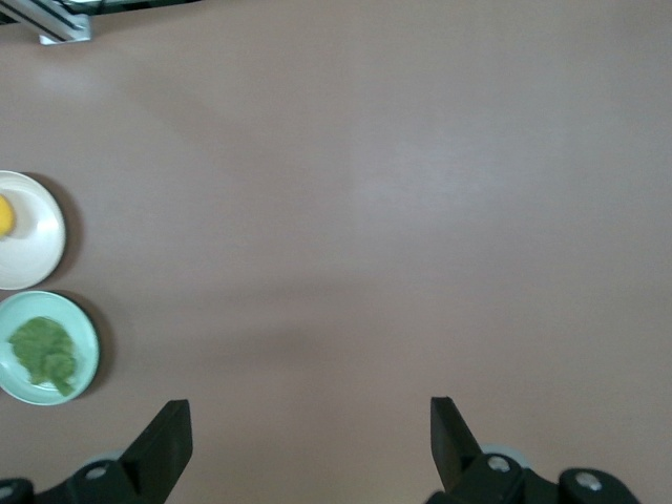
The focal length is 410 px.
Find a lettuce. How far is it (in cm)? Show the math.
Pixel: (45, 349)
Opposite edges: (27, 322), (70, 392)
Apparent span = sqrt((70 - 27)**2 + (392 - 322)**2) = 82 px
Actual span ~ 14.1 cm
Depth = focal length * actual span / apparent span = 410 * 14.1 / 82 = 70.5 cm
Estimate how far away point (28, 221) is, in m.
0.677
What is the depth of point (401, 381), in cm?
67.2
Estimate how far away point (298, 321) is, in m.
0.675
